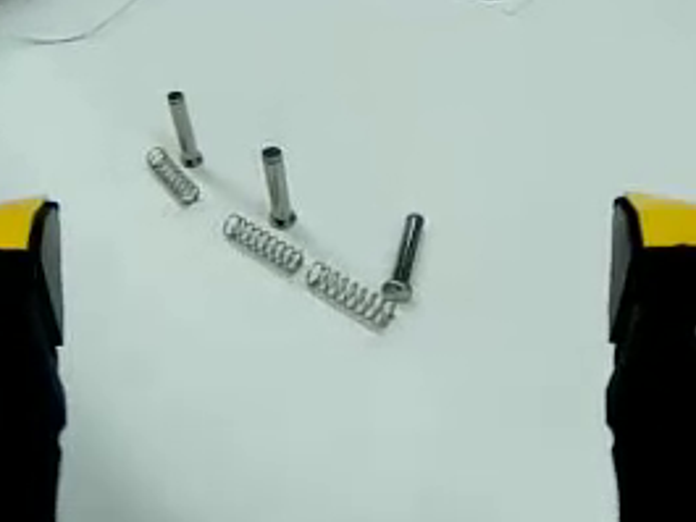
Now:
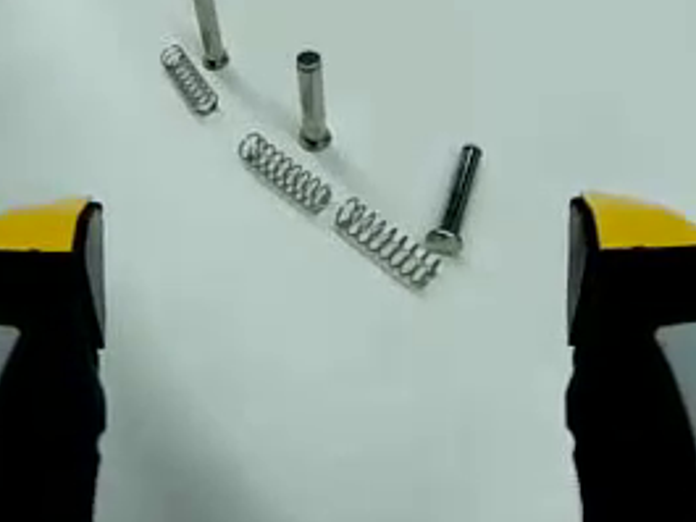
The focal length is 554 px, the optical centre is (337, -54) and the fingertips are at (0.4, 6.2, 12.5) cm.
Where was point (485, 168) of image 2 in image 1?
[427, 231]
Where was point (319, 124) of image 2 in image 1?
[285, 206]
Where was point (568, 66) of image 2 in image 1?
[498, 142]
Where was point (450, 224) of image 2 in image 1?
[401, 277]
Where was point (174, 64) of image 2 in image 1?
[158, 163]
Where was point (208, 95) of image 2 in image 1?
[191, 188]
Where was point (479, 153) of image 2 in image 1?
[422, 220]
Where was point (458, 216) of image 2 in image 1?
[407, 271]
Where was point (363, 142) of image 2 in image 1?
[323, 220]
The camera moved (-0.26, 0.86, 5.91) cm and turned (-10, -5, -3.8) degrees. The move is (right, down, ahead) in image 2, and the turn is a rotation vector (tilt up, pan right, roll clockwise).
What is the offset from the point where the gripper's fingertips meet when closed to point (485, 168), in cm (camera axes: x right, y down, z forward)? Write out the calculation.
Same point in image 1: (427, 231)
Lens distortion: too large to triangulate
Depth by eye ≈ 25.5 cm
Right of the camera ≈ 7.4 cm
Down from the camera ≈ 11.2 cm
Offset = (right, down, depth) − fingertips = (7.4, 11.2, 25.5) − (0.4, 6.2, 12.5) = (7.0, 5.0, 13.0) cm
Between the fingers? no
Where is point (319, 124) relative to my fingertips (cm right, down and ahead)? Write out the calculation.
Same point in image 1: (285, 206)
Lens distortion: too large to triangulate
Depth by eye ≈ 26.5 cm
Right of the camera ≈ -0.9 cm
Down from the camera ≈ 8.9 cm
Offset = (right, down, depth) − fingertips = (-0.9, 8.9, 26.5) − (0.4, 6.2, 12.5) = (-1.3, 2.7, 14.0) cm
Between the fingers? no
